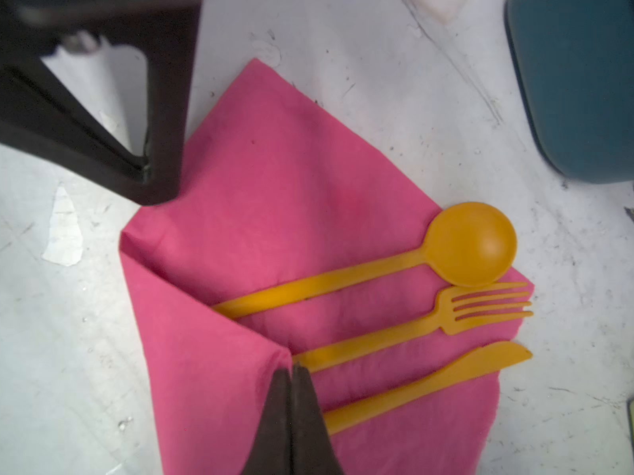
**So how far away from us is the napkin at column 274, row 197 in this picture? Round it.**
It's about 0.12m away.

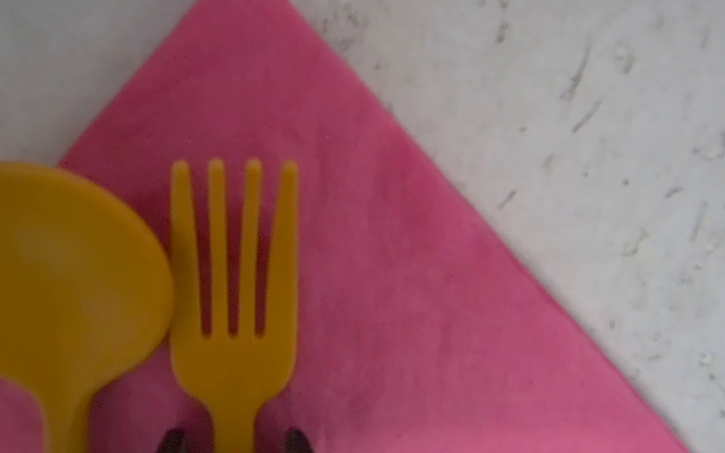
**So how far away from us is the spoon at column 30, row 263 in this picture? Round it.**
It's about 0.06m away.

